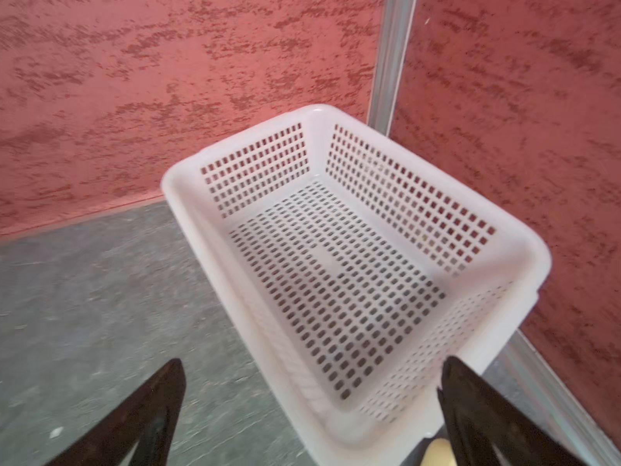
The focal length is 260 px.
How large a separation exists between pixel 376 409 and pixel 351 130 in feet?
1.019

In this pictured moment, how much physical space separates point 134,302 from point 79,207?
23.0 centimetres

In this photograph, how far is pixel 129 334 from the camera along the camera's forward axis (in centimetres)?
30.6

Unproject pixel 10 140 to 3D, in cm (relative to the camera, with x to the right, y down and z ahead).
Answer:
(-39.2, -11.3, 33.3)

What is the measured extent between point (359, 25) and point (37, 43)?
1.314 feet

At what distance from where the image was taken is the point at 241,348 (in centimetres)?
29.4

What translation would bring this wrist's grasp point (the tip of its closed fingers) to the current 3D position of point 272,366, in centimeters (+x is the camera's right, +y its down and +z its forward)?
(-2.5, 4.0, 9.0)

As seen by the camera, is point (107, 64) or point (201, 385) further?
point (107, 64)

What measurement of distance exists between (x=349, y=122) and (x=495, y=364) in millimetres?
321

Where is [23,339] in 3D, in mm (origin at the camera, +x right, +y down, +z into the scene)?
(-337, 117, 305)

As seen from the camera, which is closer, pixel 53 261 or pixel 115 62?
pixel 115 62

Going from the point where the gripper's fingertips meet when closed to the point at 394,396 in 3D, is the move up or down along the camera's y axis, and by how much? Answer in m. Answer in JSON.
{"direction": "down", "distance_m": 0.073}

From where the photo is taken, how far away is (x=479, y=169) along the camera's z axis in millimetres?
340

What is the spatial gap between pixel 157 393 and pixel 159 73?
386 millimetres

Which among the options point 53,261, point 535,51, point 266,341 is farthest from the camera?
point 53,261

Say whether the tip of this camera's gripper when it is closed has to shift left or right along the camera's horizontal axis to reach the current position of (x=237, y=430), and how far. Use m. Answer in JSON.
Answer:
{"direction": "left", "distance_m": 0.067}

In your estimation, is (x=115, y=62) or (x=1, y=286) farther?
(x=1, y=286)

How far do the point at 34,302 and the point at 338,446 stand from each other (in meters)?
0.412

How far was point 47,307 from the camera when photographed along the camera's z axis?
328mm

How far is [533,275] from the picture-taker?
221 mm

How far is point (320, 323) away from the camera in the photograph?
30.0 centimetres

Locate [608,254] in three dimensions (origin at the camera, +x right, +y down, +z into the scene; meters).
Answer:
(0.267, 0.018, 0.238)

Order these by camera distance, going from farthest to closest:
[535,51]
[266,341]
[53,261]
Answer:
[53,261], [535,51], [266,341]

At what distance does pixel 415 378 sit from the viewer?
0.705 ft

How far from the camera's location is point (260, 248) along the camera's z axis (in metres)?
0.364

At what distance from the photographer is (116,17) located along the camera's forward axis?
28.7cm

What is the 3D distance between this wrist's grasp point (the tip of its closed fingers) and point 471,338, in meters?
0.160
